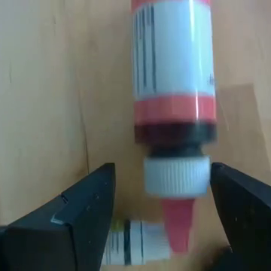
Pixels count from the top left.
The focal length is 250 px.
Prompt: In this wrist-cam shot, should you move up or down to point straight at the red food-coloring bottle located at column 174, row 83? Answer in a sentence.
Response: That's a move up.

